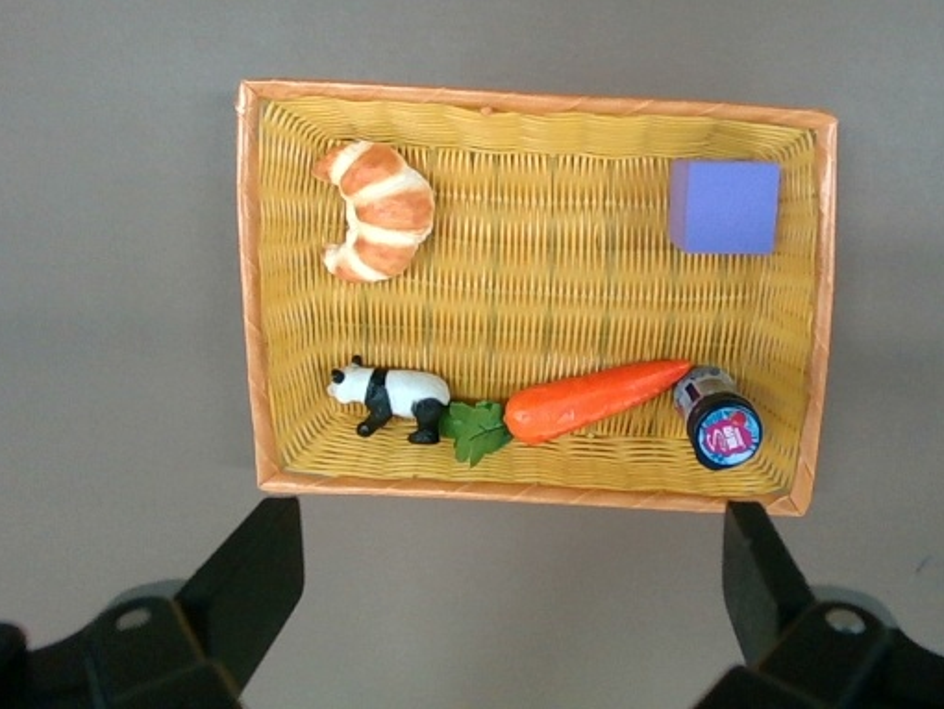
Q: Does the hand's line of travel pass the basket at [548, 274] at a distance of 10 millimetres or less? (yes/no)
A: no
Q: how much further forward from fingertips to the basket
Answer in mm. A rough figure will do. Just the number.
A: 381
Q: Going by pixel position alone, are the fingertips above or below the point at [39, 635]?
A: above
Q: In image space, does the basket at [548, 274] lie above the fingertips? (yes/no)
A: yes
